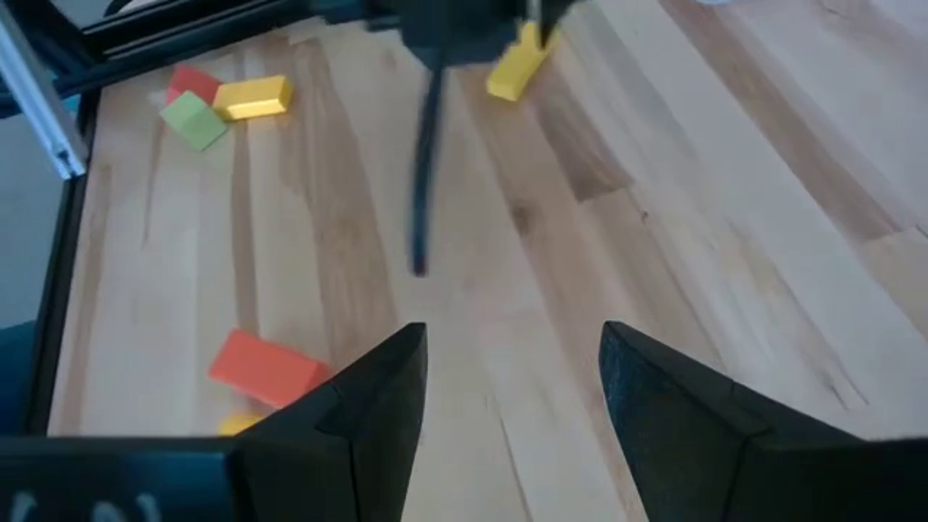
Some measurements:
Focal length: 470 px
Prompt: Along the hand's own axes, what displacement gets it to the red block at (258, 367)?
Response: left 12.8 centimetres / down 8.8 centimetres / forward 12.5 centimetres

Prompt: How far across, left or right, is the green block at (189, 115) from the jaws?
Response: left 23.6 centimetres

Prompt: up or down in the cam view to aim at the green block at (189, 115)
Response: up

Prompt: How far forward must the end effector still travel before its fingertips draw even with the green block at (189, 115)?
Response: around 29.1 centimetres

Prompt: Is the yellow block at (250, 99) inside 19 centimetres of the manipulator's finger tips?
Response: no

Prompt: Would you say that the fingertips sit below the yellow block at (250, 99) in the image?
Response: yes

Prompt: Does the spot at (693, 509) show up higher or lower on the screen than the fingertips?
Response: lower

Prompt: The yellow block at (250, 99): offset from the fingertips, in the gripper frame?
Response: left 19.3 centimetres / up 4.8 centimetres / forward 30.9 centimetres

